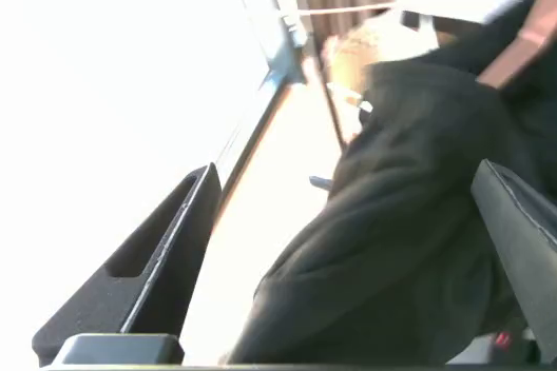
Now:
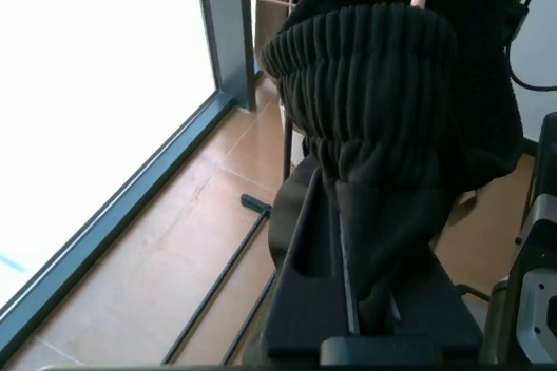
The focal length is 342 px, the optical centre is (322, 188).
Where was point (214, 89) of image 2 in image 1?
[268, 68]
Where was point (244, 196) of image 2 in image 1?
[312, 177]
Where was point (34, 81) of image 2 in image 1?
[105, 119]
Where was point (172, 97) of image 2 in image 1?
[225, 92]
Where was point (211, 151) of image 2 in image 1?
[273, 135]
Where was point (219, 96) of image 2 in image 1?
[272, 75]
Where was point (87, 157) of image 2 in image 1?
[167, 170]
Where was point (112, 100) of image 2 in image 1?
[173, 113]
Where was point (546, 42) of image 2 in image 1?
out of view
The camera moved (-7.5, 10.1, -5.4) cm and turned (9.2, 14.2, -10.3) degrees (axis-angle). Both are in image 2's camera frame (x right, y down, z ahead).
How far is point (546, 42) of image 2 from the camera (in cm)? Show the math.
In image 1: out of view, so can't triangulate
Estimated depth ≈ 130.1 cm
